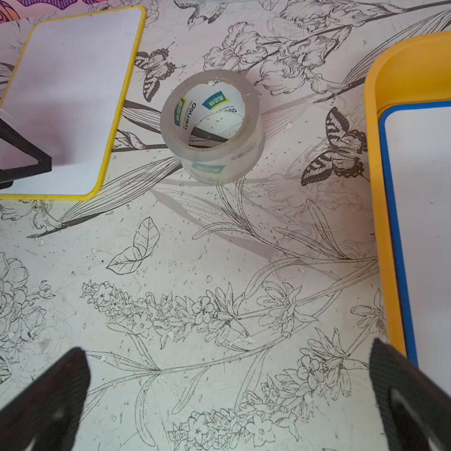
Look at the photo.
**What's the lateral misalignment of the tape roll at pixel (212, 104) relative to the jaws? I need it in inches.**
left by 0.9 in

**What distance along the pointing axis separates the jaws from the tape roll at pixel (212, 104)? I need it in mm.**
about 281 mm

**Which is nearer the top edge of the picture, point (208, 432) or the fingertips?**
the fingertips

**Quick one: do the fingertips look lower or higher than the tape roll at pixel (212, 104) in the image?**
lower

